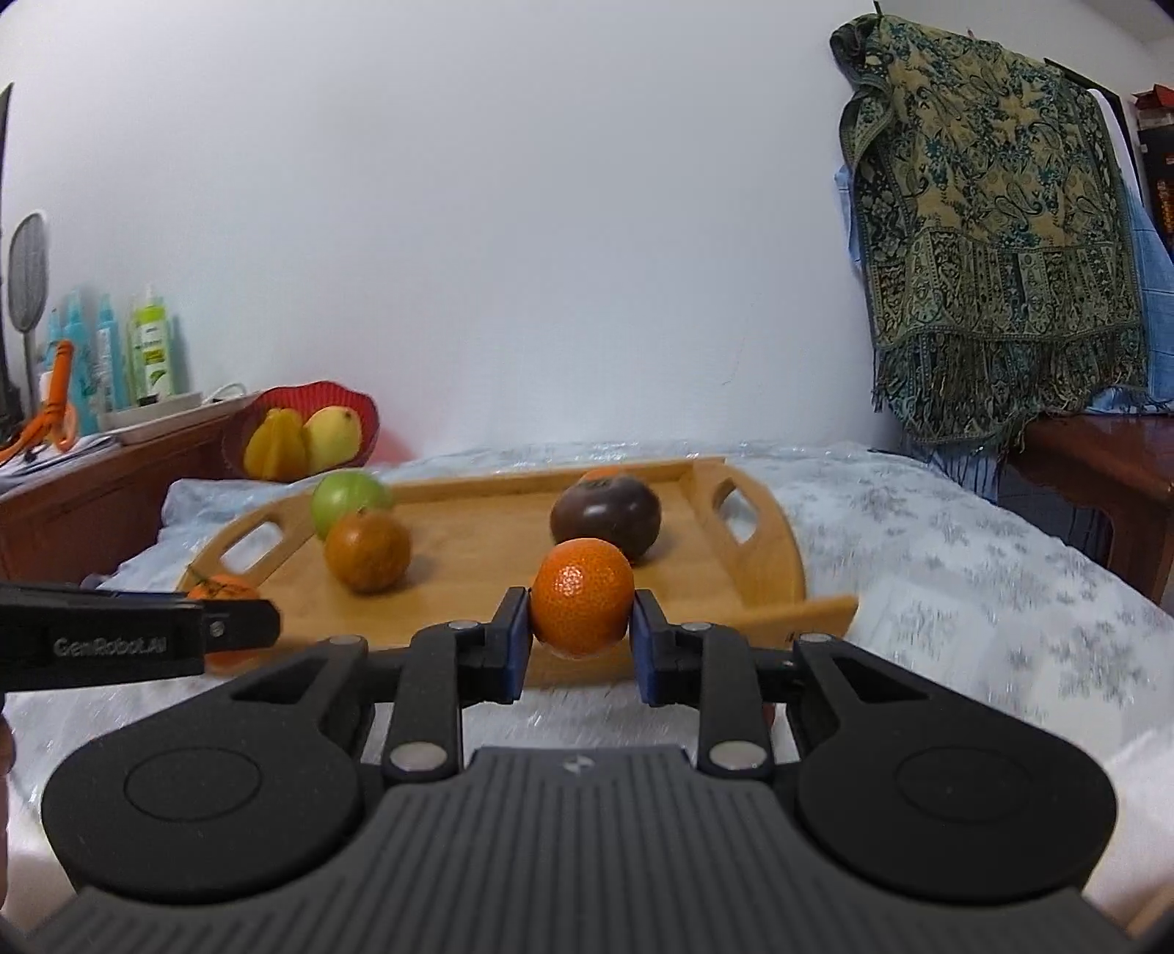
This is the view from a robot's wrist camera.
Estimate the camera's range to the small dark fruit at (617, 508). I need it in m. 0.304
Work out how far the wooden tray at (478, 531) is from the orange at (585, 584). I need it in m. 0.271
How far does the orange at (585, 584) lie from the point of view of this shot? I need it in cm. 13.3
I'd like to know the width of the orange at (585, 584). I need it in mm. 26
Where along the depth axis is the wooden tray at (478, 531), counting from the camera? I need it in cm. 39.2
